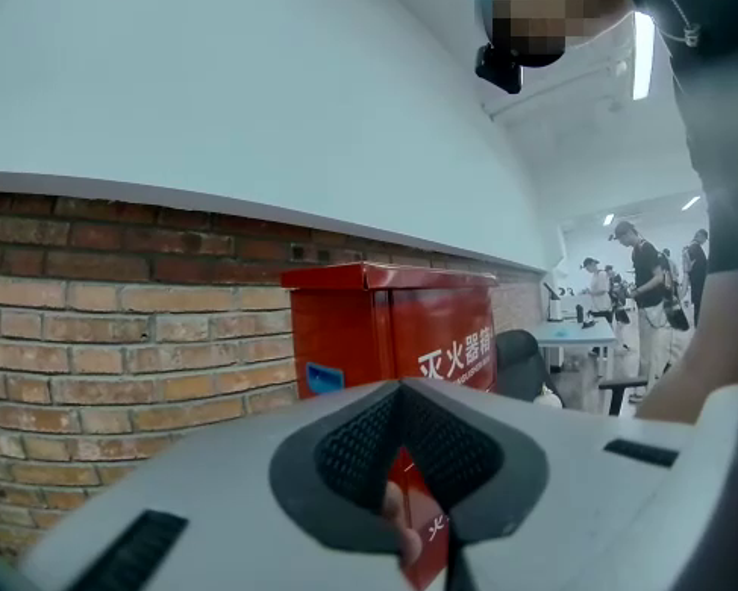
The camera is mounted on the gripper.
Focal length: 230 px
Operator: Along the viewing direction, how far away is the spot at pixel (567, 394)? Answer in a sentence.
Robot: From where the picture was taken, the spot at pixel (567, 394) is about 206.7 cm away.
Operator: Range to the box seen at (393, 325)? Answer in a sentence.
Robot: Looking through the camera, the box seen at (393, 325) is about 22.4 cm away.
Operator: Can you tell how far the spot at pixel (361, 368) is from the camera? Answer in a sentence.
Robot: The spot at pixel (361, 368) is at a depth of 22.6 cm.
Operator: How far back from the lens is the spot at pixel (223, 334)? Answer in a sentence.
Robot: Relative to the camera, the spot at pixel (223, 334) sits at a depth of 45.4 cm.
Operator: From the camera, how far is the spot at pixel (594, 361)? Answer in a sentence.
Robot: The camera is separated from the spot at pixel (594, 361) by 244.3 cm.
